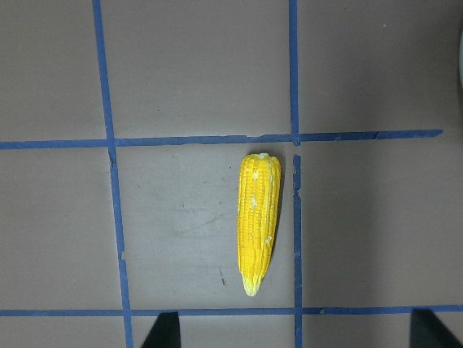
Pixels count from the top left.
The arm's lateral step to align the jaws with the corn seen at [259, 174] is 19 mm left.
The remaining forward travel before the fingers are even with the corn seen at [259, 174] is 283 mm.
